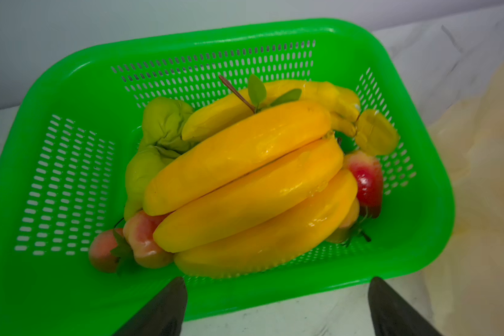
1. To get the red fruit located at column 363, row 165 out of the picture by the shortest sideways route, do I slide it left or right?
Right.
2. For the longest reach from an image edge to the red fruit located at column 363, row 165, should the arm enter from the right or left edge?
Left.
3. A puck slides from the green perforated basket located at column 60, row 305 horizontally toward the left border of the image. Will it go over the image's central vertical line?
No.
